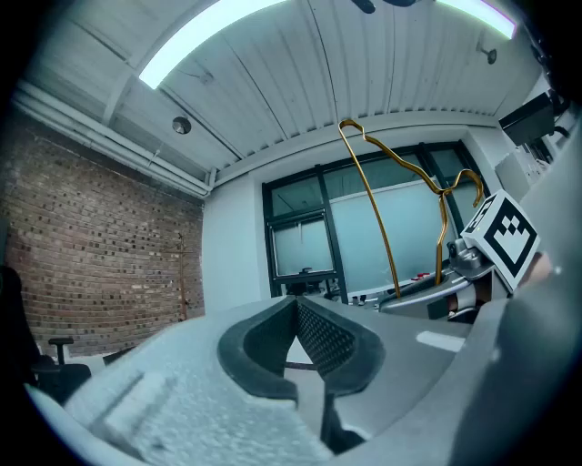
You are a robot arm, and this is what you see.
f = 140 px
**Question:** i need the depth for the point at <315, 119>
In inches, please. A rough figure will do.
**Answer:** 54 inches

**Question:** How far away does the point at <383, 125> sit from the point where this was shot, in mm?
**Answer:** 1239 millimetres

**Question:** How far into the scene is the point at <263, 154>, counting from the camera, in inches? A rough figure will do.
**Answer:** 69 inches

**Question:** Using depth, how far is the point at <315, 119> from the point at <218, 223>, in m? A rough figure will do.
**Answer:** 1.94 metres

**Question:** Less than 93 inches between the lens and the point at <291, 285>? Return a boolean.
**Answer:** true

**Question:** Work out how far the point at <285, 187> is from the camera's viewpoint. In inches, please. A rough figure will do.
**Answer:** 84 inches

